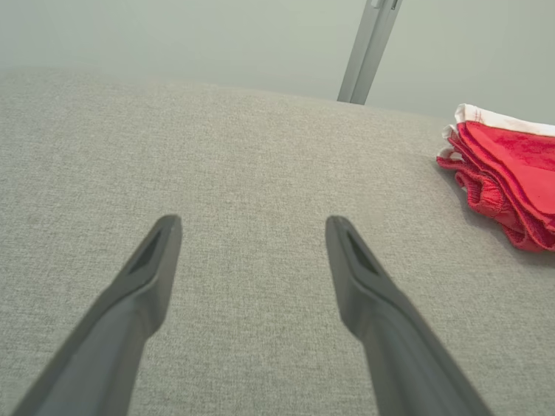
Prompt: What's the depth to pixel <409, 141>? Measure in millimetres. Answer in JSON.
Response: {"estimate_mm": 419}

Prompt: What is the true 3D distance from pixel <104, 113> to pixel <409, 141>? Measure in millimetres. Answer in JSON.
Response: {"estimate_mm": 326}

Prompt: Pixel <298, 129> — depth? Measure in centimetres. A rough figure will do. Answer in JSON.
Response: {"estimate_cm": 39}

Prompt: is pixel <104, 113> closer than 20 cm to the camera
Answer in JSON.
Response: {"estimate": false}

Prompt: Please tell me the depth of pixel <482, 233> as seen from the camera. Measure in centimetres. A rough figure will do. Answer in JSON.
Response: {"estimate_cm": 31}

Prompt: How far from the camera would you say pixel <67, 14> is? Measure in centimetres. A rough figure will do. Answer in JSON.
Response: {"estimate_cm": 62}

